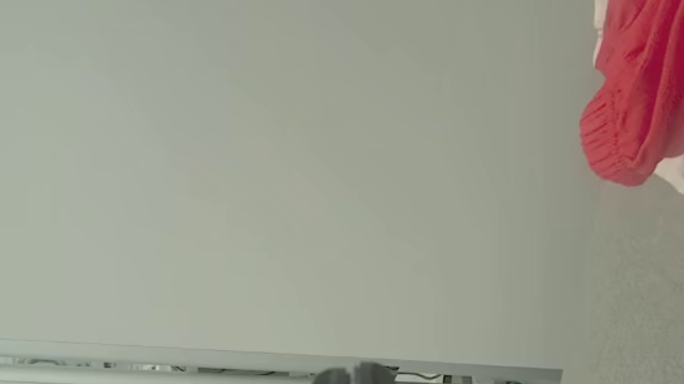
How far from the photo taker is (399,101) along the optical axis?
0.71 metres

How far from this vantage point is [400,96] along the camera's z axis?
70.7 cm

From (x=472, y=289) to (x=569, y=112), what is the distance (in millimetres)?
221

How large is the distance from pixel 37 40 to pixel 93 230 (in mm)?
211

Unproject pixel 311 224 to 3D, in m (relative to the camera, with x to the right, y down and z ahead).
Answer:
(-0.036, 0.039, 0.739)

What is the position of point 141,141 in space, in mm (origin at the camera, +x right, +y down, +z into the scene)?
(-229, -55, 733)

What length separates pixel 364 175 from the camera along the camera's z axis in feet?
2.38

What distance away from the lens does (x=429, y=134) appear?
71.1 centimetres

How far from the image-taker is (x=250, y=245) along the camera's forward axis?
2.454 ft

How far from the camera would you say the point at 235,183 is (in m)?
0.74

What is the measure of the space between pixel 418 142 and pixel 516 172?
115 millimetres

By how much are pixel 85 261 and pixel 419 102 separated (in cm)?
43.9

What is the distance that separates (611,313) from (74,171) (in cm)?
61.4

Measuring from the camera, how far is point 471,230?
72.5 centimetres

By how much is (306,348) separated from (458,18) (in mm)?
414

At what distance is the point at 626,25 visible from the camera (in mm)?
284

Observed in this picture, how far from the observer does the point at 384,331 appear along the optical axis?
75.5cm

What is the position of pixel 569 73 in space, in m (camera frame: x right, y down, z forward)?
(0.238, -0.121, 0.689)
